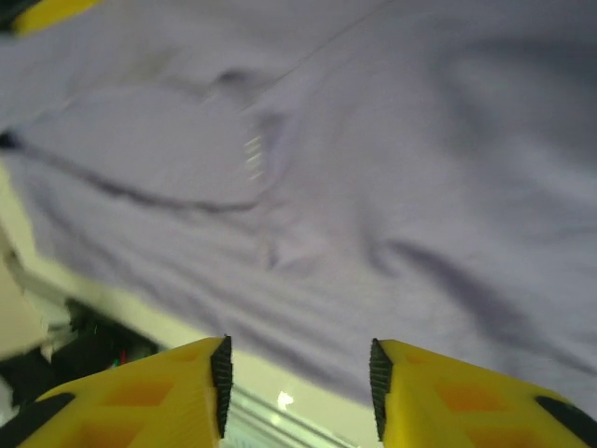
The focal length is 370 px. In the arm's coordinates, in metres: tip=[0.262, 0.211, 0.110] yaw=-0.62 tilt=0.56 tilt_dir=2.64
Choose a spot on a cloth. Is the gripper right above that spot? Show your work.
Cloth: pixel (315, 177)
Spot straight below the gripper: (416, 205)
Gap right in the picture ≈ -0.053 m
Gap up in the picture ≈ 0.002 m
Picture right, in the arm's axes = (cos(yaw), sin(yaw)) = (cos(-0.62), sin(-0.62)) = (0.814, -0.581)
Picture up, in the arm's axes = (-sin(yaw), cos(yaw)) = (0.581, 0.814)
Move = gap right × picture right + gap up × picture up = -0.053 × (0.814, -0.581) + 0.002 × (0.581, 0.814) = (-0.042, 0.032) m
Goal = tip + move = (0.262, 0.211) + (-0.042, 0.032) = (0.220, 0.243) m
Distance to move = √((-0.042)² + 0.032²) = 0.053 m
Lined up (within 0.02 m)? 0.053 ≥ 0.02, so no
